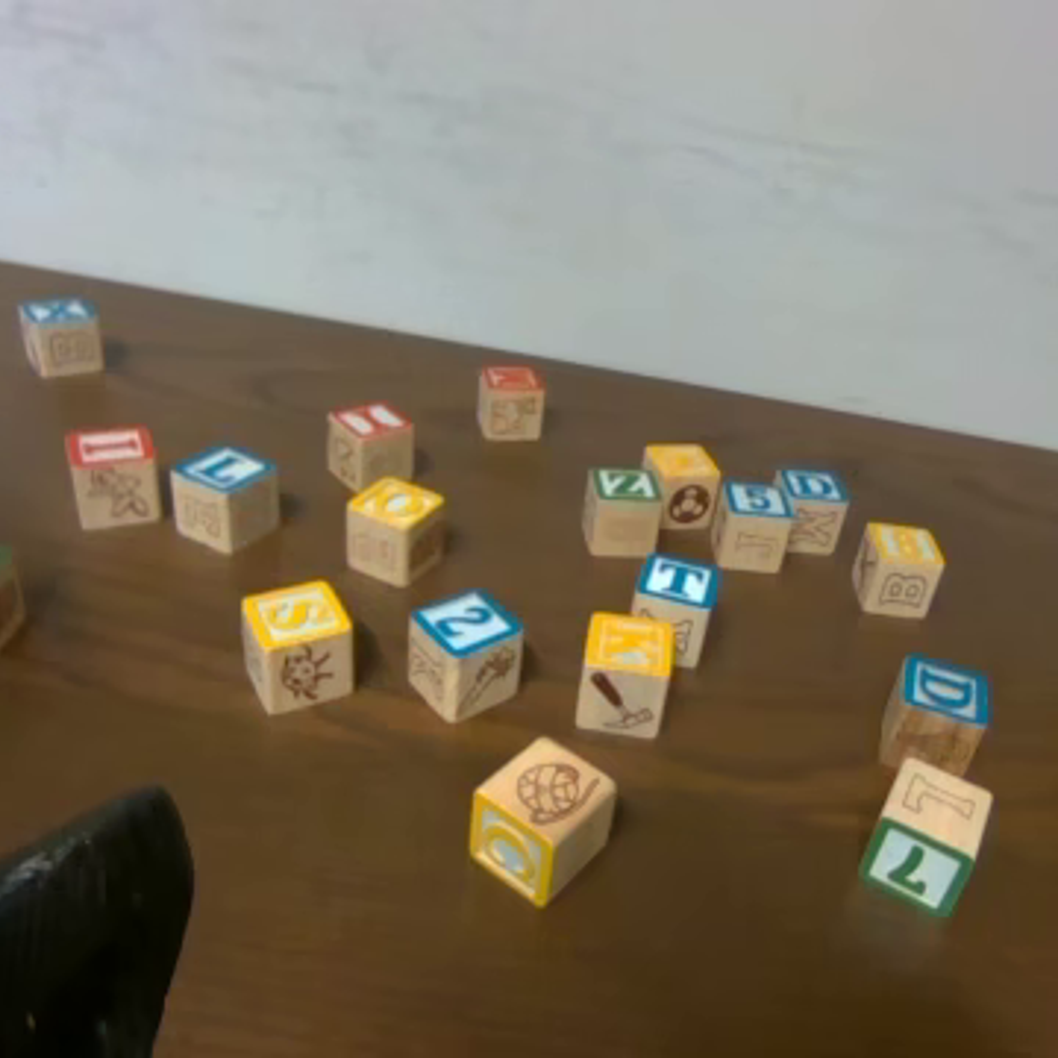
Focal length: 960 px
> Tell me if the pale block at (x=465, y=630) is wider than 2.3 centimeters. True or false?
true
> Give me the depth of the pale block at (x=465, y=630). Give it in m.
Around 0.329 meters.
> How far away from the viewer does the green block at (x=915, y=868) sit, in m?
Approximately 0.294 meters.
